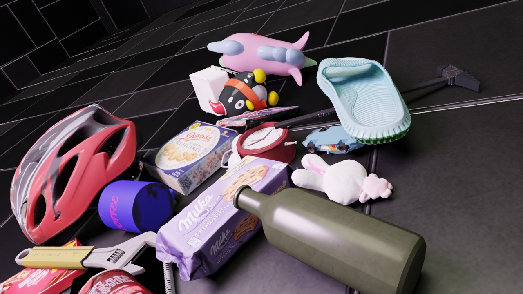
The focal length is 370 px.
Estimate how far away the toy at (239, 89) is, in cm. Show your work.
Opposite edges: (210, 107), (275, 92)
Actual size: about 13.8 cm
Size in pixels = sqrt((275 - 210)^2 + (107 - 92)^2) = 67 px
Distance from the camera = focal length * actual size / size in pixels = 370 * 13.8 / 67 = 76.2 cm
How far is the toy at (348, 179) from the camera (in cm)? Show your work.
Opposite edges: (301, 159), (389, 196)
Actual size: about 12.5 cm
Size in pixels = sqrt((389 - 301)^2 + (196 - 159)^2) = 95 px
Distance from the camera = focal length * actual size / size in pixels = 370 * 12.5 / 95 = 48.7 cm
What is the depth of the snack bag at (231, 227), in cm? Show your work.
Opposite edges: (166, 262), (285, 163)
Actual size: about 20.9 cm
Size in pixels = sqrt((285 - 166)^2 + (262 - 163)^2) = 155 px
Distance from the camera = focal length * actual size / size in pixels = 370 * 20.9 / 155 = 49.9 cm
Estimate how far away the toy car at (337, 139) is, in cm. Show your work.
Opposite edges: (303, 145), (364, 143)
Actual size: about 9.3 cm
Size in pixels = sqrt((364 - 303)^2 + (145 - 143)^2) = 61 px
Distance from the camera = focal length * actual size / size in pixels = 370 * 9.3 / 61 = 56.4 cm
